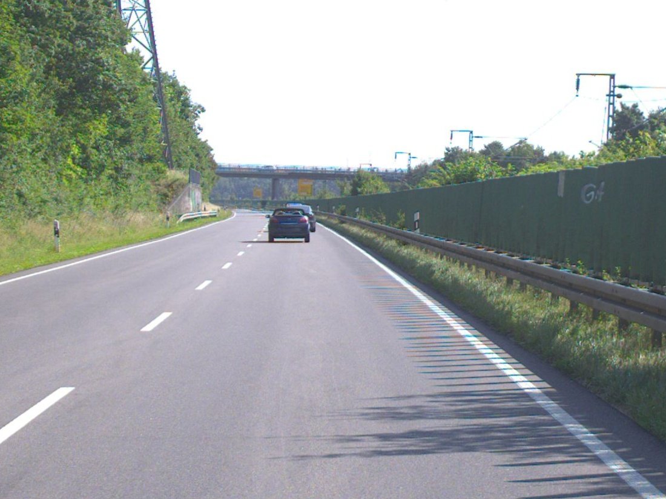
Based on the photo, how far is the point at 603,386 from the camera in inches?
693

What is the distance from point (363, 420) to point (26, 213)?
53130 mm

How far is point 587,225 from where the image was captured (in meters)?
26.1

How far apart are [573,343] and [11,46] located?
45.7 m

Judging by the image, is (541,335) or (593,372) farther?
(541,335)

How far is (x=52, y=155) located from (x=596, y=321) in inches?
2051

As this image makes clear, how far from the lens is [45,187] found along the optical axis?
72.2 m

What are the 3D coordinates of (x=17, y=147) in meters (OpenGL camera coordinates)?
(-10.05, 3.23, -66.18)

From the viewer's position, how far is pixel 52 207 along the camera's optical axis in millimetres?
74307

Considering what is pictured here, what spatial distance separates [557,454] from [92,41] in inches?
2367

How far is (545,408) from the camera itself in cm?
1548

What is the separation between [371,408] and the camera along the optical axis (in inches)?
607

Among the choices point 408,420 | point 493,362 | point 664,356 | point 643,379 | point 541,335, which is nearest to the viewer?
point 408,420

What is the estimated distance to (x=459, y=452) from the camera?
1292 centimetres

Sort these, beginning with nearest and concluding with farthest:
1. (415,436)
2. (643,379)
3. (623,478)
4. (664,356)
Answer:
1. (623,478)
2. (415,436)
3. (643,379)
4. (664,356)

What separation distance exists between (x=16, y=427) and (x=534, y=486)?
4168 millimetres

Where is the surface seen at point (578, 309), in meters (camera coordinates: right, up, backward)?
(3.09, -0.75, -26.14)

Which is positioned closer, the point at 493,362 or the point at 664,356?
the point at 664,356

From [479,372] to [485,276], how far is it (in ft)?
58.4

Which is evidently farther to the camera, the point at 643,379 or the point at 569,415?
the point at 643,379

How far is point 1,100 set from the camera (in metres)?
65.2

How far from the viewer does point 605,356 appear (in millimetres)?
18872

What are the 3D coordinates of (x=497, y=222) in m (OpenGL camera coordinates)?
(3.15, 0.51, -39.75)
